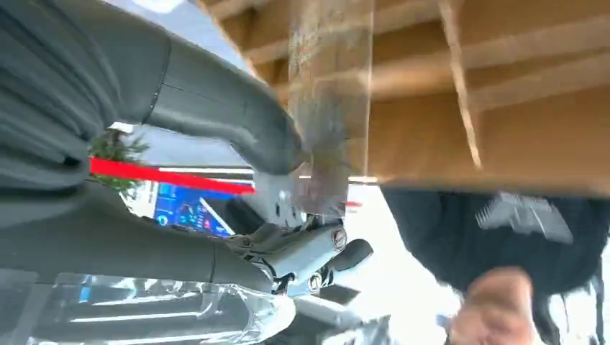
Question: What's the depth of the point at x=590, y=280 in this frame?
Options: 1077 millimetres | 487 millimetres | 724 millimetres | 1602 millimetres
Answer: 724 millimetres

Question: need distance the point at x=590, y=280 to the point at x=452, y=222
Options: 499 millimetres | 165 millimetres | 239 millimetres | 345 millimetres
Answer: 345 millimetres

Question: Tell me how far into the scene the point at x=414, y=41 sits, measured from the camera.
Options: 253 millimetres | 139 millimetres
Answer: 139 millimetres

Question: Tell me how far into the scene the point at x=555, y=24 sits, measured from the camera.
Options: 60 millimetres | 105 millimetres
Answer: 105 millimetres

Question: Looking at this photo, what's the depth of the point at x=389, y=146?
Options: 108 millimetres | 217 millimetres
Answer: 217 millimetres

